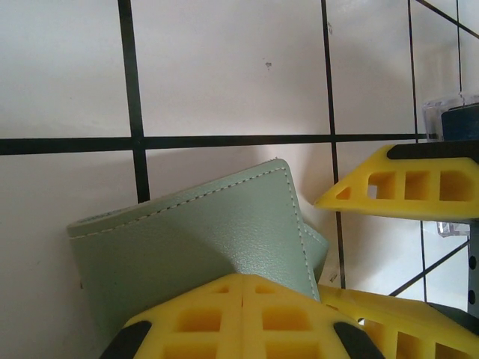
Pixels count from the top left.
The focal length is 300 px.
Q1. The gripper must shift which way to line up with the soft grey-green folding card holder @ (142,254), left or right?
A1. left

